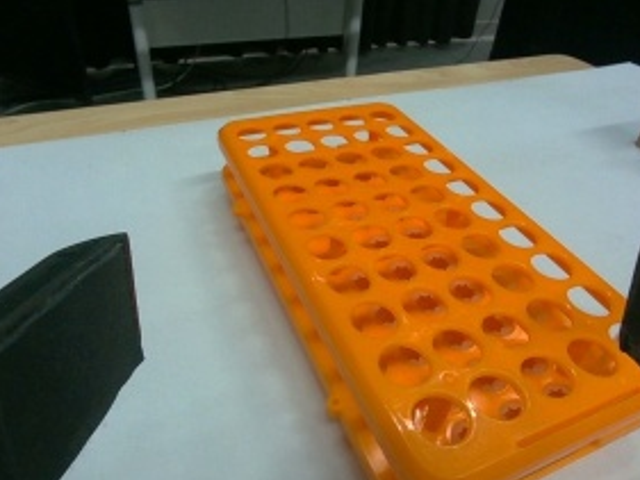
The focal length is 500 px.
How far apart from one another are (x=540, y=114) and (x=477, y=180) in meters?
0.24

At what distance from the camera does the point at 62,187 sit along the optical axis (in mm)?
326

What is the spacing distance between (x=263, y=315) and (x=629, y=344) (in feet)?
0.61

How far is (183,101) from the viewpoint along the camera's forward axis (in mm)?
483

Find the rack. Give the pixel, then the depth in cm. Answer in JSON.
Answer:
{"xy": [420, 292], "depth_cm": 20.3}

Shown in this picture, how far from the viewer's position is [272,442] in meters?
0.20

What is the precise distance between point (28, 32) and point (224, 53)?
81.2cm

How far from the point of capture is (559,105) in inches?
19.11

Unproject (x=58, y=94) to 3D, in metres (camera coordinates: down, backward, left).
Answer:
(-0.472, -1.610, 0.847)

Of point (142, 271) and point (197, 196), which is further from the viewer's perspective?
point (197, 196)

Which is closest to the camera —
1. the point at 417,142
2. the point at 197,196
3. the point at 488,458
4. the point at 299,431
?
the point at 488,458

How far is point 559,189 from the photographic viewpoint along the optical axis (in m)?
0.36

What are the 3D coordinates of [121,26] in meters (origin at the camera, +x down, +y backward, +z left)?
(-0.822, -1.900, 0.759)

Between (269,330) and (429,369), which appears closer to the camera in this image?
(429,369)

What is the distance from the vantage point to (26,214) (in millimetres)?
302

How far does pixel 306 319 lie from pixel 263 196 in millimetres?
68

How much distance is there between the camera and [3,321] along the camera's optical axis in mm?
61

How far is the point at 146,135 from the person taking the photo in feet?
1.27
